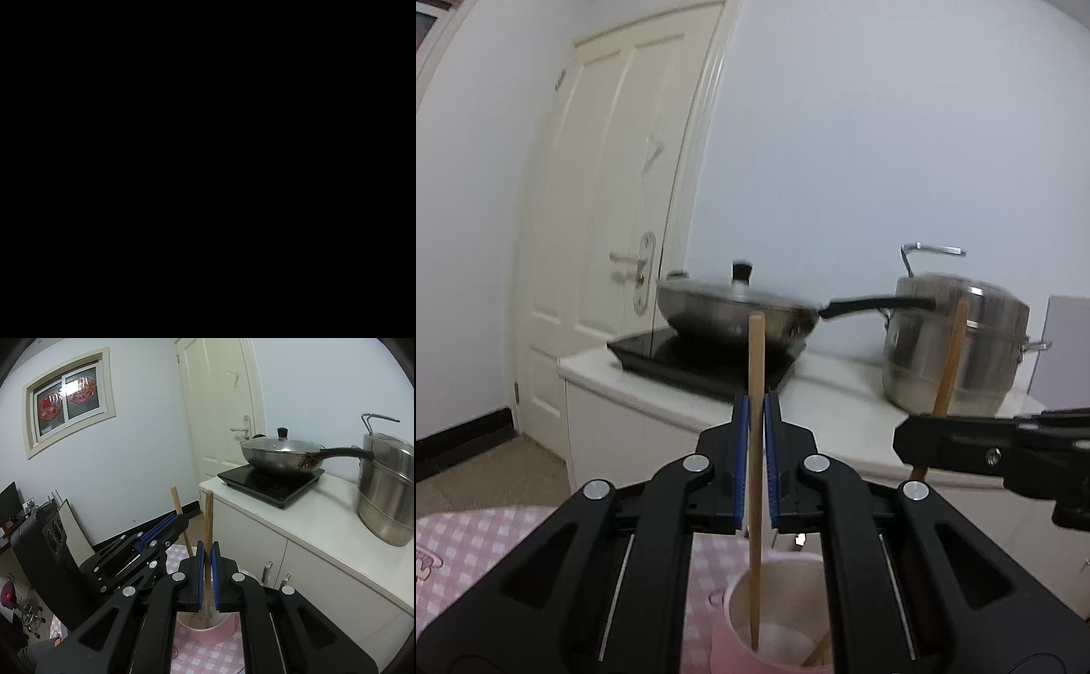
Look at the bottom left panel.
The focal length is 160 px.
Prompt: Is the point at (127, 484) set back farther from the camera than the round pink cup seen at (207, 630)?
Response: yes

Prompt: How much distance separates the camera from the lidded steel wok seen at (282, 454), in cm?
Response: 39 cm

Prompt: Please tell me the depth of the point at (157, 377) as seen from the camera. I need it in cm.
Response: 114 cm

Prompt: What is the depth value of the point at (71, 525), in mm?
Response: 1017 mm

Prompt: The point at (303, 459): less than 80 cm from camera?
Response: yes

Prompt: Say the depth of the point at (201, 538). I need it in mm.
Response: 1489 mm

